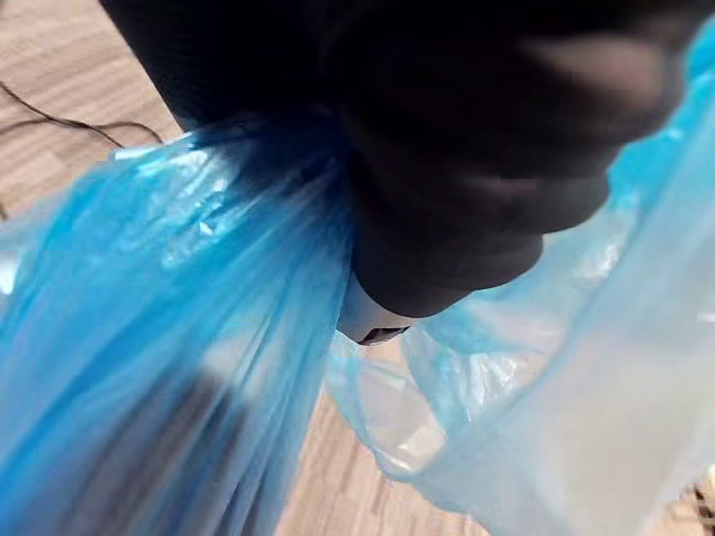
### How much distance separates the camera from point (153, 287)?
It's 8.2 centimeters away.

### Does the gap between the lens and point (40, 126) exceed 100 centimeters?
No

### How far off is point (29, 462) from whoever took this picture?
6.8 centimeters, roughly.

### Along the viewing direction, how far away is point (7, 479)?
6.7 centimeters from the camera.

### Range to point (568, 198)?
Its depth is about 5.9 centimeters.

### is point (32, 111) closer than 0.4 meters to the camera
No

